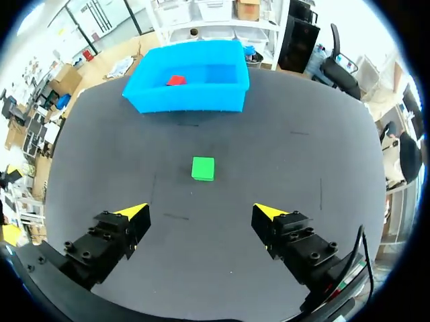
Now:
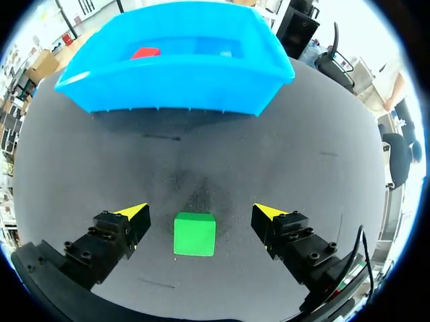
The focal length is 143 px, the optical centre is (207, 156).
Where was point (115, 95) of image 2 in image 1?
[164, 103]
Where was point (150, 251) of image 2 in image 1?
[178, 186]
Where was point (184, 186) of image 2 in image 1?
[201, 148]
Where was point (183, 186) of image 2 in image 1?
[200, 148]
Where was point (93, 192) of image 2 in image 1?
[145, 155]
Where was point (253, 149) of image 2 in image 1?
[239, 129]
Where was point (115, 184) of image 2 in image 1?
[161, 149]
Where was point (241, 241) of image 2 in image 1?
[232, 180]
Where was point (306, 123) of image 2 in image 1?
[277, 114]
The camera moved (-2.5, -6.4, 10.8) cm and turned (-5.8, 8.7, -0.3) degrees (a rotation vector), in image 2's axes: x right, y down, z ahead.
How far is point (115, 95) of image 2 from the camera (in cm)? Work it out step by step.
Same point in image 1: (164, 103)
Lens distortion: too large to triangulate
Depth ≈ 10.6 cm
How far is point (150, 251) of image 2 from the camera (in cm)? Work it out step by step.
Same point in image 1: (178, 186)
Lens distortion: too large to triangulate
Depth ≈ 10.3 cm
